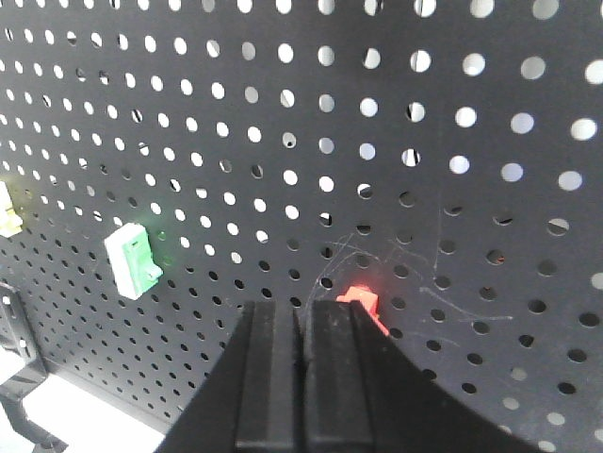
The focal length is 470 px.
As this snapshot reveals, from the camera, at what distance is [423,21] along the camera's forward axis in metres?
0.15

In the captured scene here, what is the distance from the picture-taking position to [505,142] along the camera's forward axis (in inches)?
5.92

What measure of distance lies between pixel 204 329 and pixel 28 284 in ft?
0.58

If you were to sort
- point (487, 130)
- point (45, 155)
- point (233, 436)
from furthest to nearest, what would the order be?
1. point (45, 155)
2. point (487, 130)
3. point (233, 436)

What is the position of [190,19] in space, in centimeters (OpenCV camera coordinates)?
(-4.2, -7.4, 18.1)

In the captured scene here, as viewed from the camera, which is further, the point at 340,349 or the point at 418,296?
the point at 418,296

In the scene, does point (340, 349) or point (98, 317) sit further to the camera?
point (98, 317)

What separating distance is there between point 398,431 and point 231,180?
0.515ft

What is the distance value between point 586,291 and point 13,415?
0.44 meters

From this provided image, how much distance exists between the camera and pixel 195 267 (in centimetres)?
24.4

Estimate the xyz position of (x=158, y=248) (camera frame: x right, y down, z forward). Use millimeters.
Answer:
(-76, 20, 250)

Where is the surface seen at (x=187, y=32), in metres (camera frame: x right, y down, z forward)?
(-0.044, -0.070, 0.184)

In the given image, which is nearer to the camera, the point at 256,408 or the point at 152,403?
the point at 256,408

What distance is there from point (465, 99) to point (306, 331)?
0.320ft

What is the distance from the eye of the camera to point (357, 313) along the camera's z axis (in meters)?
0.10

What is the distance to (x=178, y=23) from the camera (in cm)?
18.4

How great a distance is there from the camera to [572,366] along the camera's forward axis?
171 millimetres

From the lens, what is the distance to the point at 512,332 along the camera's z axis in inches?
6.96

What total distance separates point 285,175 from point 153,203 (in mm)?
85

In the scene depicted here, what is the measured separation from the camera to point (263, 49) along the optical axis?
173mm

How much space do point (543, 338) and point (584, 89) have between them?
0.295ft

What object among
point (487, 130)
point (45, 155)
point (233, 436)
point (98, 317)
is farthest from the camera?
point (98, 317)

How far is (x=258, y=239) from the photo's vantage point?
215mm
